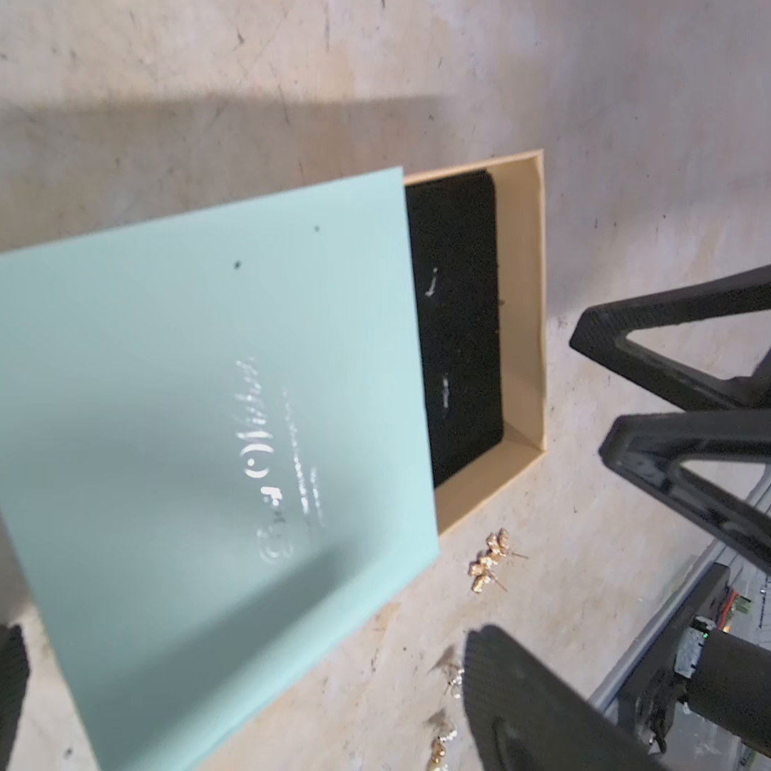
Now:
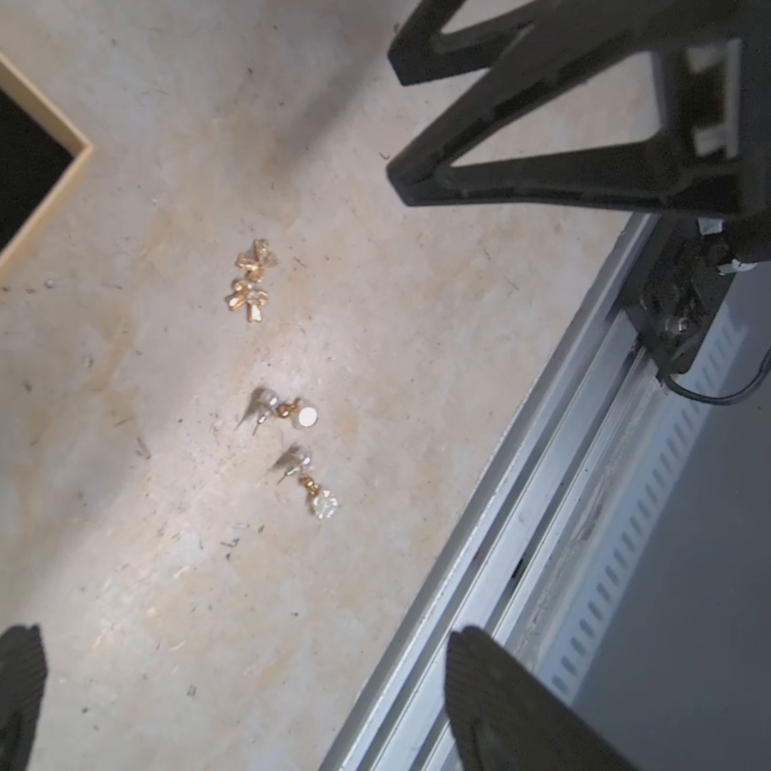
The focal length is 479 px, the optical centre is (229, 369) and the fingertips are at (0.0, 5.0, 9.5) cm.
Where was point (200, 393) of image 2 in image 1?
[423, 631]
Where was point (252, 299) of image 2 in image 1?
[483, 573]
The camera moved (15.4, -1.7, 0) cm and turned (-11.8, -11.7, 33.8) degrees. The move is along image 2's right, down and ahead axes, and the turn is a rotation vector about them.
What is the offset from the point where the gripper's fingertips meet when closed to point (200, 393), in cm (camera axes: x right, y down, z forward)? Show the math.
Match in image 1: (423, 631)
Lens distortion: small
Corrected for the turn = (423, 631) rotated by (11.8, 11.7, -33.8) degrees = (625, 359)
Shift in x = 625 - 200 = 425 px
Pixels from centre = 625 - 229 = 396 px
Depth = (focal length · move right - pixels from centre · move ahead) / shift = (479 · 15.4 - 396 · 0) / 425 = (7376.6 - 0) / 425 = 7376.6 / 425 = 17.4 cm
Right of the camera = (x - centre x) · depth / focal length = (200 - 229) · 17.4 / 479 = -1.1 cm
Down from the camera = (y - centre y) · depth / focal length = (393 - 369) · 17.4 / 479 = 0.9 cm
From the fingertips = (right, down, depth) - fingertips = (-1.1, 0.9, 17.4) - (0.0, 5.0, 9.5) = (-1.1, -4.1, 7.9) cm
Between the fingers? no
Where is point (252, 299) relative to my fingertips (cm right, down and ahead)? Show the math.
Match in image 1: (483, 573)
Lens distortion: small
Corrected for the turn = (483, 573) rotated by (11.8, 11.7, -33.8) degrees = (664, 269)
Shift in x = 664 - 252 = 412 px
Pixels from centre = 664 - 229 = 435 px
Depth = (focal length · move right - pixels from centre · move ahead) / shift = (479 · 15.4 - 435 · 0) / 412 = (7376.6 - 0) / 412 = 7376.6 / 412 = 17.9 cm
Right of the camera ≈ 0.8 cm
Down from the camera ≈ -2.4 cm
From the fingertips = (right, down, depth) - fingertips = (0.8, -2.4, 17.9) - (0.0, 5.0, 9.5) = (0.8, -7.4, 8.4) cm
Between the fingers? no
